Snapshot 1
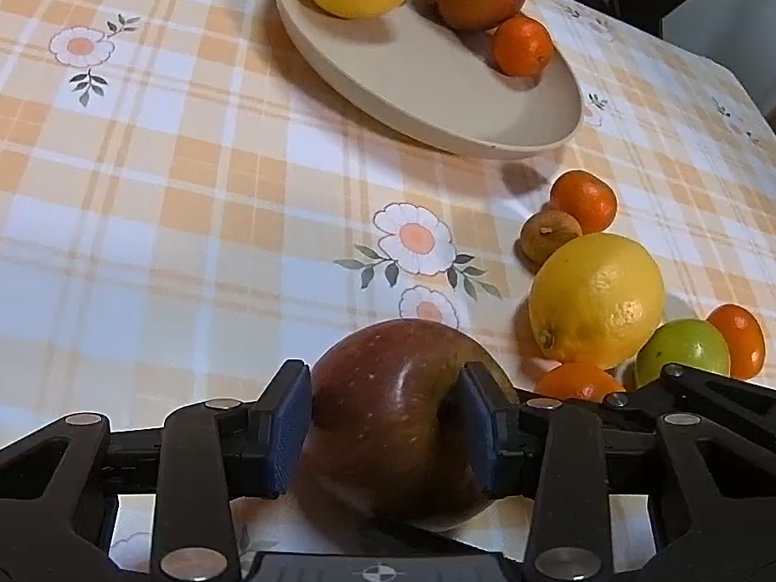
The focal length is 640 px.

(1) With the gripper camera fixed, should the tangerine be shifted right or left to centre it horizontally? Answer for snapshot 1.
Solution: left
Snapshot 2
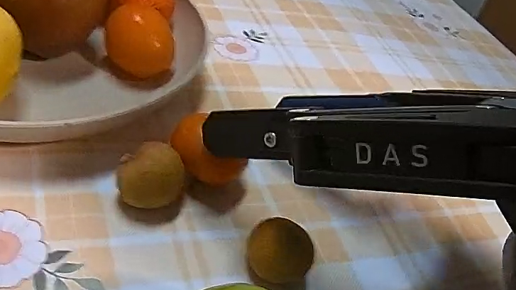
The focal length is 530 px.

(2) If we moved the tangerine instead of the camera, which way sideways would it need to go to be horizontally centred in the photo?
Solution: right
